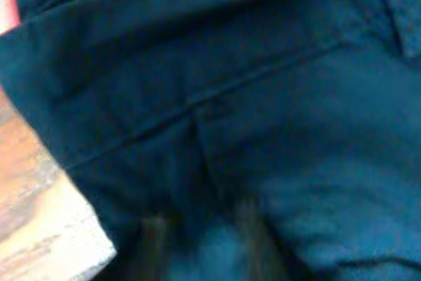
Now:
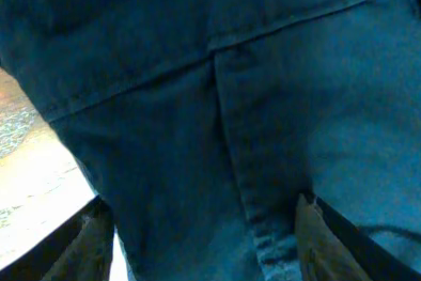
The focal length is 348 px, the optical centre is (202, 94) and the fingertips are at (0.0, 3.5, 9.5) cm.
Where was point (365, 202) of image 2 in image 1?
[360, 234]
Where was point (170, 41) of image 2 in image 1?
[154, 99]
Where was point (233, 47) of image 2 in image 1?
[210, 99]
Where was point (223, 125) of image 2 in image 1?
[208, 167]
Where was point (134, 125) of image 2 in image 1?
[132, 172]
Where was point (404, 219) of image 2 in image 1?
[409, 251]
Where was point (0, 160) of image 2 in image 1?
[40, 195]
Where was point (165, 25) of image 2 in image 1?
[151, 85]
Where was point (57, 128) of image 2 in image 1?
[70, 175]
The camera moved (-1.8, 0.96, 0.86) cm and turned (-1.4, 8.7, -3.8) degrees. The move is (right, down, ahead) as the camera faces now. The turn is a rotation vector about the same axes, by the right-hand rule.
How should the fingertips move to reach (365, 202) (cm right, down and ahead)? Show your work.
Same point in image 1: (360, 234)
Lens distortion: small
Corrected for the turn = (360, 234) rotated by (1.4, -8.7, 3.8) degrees = (290, 225)
Shift in x = 290 − 365 = -75 px
Pixels from centre = 290 − 202 = 88 px
Depth = (focal length × move right − pixels from centre × move ahead) ÷ shift = (348 × (-1.8) − 88 × 0.86) ÷ (-75) = (-626.4 − 75.68) ÷ (-75) = -702.08 ÷ (-75) = 9.4 cm
Right of the camera = (x − centre x) × depth ÷ focal length = (365 − 202) × 9.4 ÷ 348 = 4.4 cm
Down from the camera = (y − centre y) × depth ÷ focal length = (202 − 94) × 9.4 ÷ 348 = 2.9 cm
Offset = (right, down, depth) − fingertips = (4.4, 2.9, 9.4) − (0.0, 3.5, 9.5) = (4.4, -0.6, -0.1) cm
Between the fingers? maybe
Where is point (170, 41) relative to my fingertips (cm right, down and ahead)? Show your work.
Same point in image 1: (154, 99)
Lens distortion: small
Corrected for the turn = (154, 99) rotated by (1.4, -8.7, 3.8) degrees = (99, 85)
Shift in x = 99 − 170 = -71 px
Pixels from centre = 99 − 202 = -103 px
Depth = (focal length × move right − pixels from centre × move ahead) ÷ shift = (348 × (-1.8) − (-103) × 0.86) ÷ (-71) = (-626.4 − (-88.58)) ÷ (-71) = -537.82 ÷ (-71) = 7.6 cm
Right of the camera = (x − centre x) × depth ÷ focal length = (170 − 202) × 7.6 ÷ 348 = -0.7 cm
Down from the camera = (y − centre y) × depth ÷ focal length = (41 − 94) × 7.6 ÷ 348 = -1.2 cm
Offset = (right, down, depth) − fingertips = (-0.7, -1.2, 7.6) − (0.0, 3.5, 9.5) = (-0.7, -4.7, -1.9) cm
Between the fingers? no
